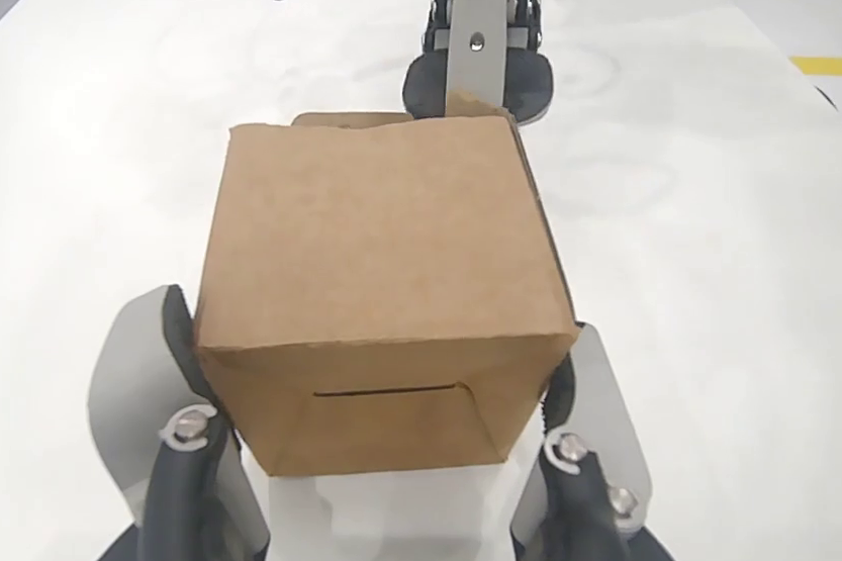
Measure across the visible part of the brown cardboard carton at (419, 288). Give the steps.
Real span ≈ 8.0 cm
Opposite edges: (199, 301), (563, 280)
Span in pixels = √((563 − 199)² + (301 − 280)²) = 365 px
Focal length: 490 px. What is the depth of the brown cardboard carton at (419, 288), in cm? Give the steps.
Depth = focal length × real span ÷ span in pixels = 490 × 8.0 ÷ 365 = 10.7 cm
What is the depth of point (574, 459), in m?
0.085
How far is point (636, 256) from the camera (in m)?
0.216
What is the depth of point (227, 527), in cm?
8.3
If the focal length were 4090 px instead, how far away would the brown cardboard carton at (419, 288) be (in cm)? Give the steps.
Depth = focal length × real span ÷ span in pixels = 4090 × 8.0 ÷ 365 = 89.6 cm
